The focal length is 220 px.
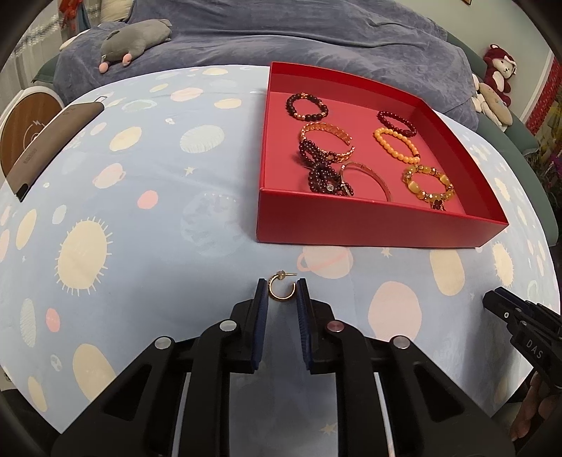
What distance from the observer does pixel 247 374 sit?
0.101 metres

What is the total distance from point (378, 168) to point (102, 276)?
0.853ft

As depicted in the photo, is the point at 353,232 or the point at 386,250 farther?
the point at 386,250

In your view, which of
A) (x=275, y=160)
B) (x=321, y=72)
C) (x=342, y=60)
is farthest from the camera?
(x=342, y=60)

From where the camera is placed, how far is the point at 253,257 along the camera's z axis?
0.137 m

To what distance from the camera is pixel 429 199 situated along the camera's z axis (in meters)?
0.181

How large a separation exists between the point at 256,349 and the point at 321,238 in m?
0.084

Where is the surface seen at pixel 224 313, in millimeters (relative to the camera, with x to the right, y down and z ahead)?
(-34, 50, 117)

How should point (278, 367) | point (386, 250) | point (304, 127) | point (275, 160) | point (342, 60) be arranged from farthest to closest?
1. point (342, 60)
2. point (304, 127)
3. point (275, 160)
4. point (386, 250)
5. point (278, 367)

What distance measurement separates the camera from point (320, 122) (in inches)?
8.37

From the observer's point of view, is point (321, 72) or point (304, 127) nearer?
point (304, 127)

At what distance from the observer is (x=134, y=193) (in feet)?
0.497

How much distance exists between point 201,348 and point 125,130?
0.888 ft

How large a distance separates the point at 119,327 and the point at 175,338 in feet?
0.137

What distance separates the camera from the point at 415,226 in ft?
0.408

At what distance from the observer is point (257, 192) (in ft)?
0.539

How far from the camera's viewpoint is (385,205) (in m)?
0.105

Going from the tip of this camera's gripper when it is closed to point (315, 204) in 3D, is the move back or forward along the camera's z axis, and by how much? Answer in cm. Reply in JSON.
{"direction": "back", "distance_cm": 2.5}

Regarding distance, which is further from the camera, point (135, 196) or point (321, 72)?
point (321, 72)

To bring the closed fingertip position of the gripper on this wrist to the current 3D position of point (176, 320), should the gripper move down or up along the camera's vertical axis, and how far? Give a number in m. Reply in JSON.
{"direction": "down", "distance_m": 0.020}

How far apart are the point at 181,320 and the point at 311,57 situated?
88.7 cm

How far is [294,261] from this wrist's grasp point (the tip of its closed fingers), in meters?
0.018

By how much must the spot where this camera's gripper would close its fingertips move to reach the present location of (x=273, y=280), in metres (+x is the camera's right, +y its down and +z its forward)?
(-0.004, -0.003, 0.000)

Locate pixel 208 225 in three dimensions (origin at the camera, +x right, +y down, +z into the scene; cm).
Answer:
(-5.1, -0.2, 14.5)

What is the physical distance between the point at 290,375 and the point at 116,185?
0.671ft

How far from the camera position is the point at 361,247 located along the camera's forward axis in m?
0.148

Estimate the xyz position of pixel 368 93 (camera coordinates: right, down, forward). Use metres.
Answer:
(0.128, -0.199, 0.256)
